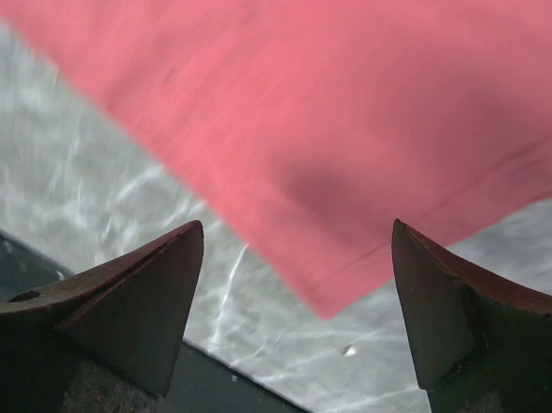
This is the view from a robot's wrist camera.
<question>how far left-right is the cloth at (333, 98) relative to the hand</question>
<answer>Right: 0.016 m.</answer>
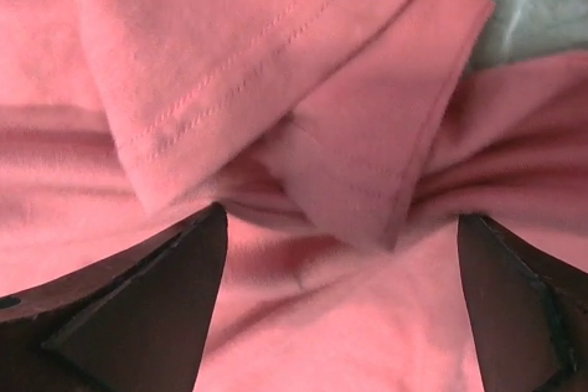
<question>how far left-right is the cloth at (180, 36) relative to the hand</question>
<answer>Left: 0.044 m.</answer>
